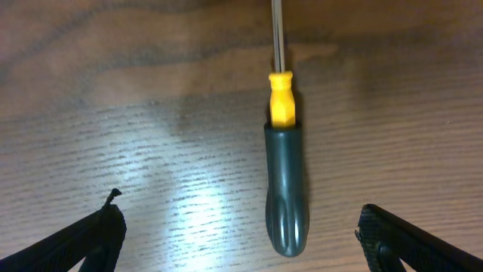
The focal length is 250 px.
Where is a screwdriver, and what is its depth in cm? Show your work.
Position in the image: (287, 204)
Edges: (264, 129), (301, 127)
Size in the image = √((301 - 264)² + (129 - 127)²) = 37 px
Actual size ≈ 1.7 cm
Distance = focal length × actual size / size in the image = 250 × 1.7 / 37 = 11.5 cm
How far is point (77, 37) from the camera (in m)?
0.109
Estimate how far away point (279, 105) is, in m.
0.110
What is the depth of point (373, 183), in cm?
13.8
